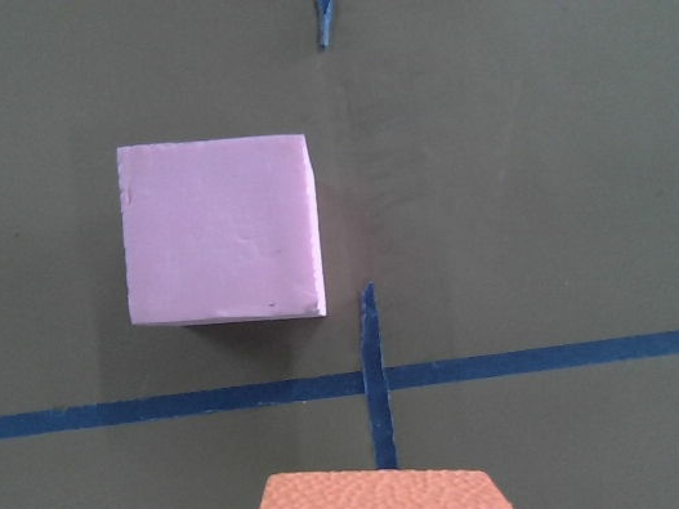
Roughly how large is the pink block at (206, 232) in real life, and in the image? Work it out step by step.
Actual span ≈ 6.3 cm
Opposite edges: (124, 238), (317, 224)
Span in the image = √((317 - 124)² + (238 - 224)²) = 194 px
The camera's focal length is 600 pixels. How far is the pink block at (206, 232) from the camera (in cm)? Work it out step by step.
Depth = focal length · actual span / span in the image = 600 · 6.3 / 194 = 19.5 cm
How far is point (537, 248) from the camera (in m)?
0.255
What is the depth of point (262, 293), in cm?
19.5
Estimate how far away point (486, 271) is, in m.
0.255
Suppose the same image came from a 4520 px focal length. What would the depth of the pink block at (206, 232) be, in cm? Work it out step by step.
Depth = focal length · actual span / span in the image = 4520 · 6.3 / 194 = 146.8 cm
